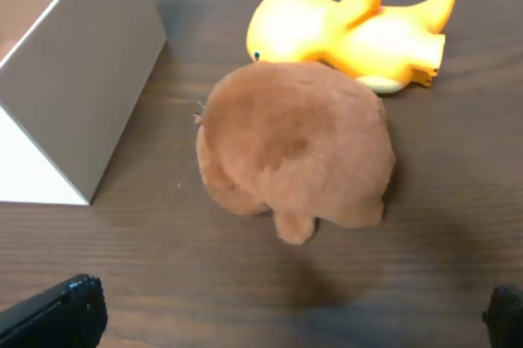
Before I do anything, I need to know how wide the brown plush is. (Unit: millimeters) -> 100
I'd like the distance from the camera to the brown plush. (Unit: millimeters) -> 190
